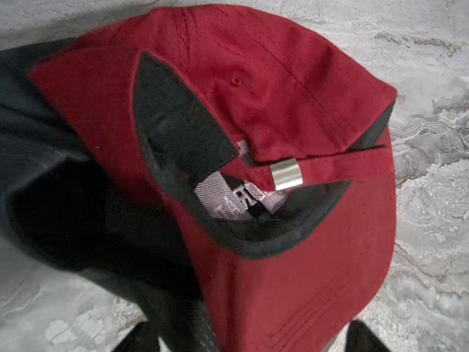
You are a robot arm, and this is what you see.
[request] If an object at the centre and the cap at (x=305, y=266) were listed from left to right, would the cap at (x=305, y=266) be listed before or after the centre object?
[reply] After.
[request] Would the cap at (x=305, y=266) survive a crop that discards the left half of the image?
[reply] Yes.
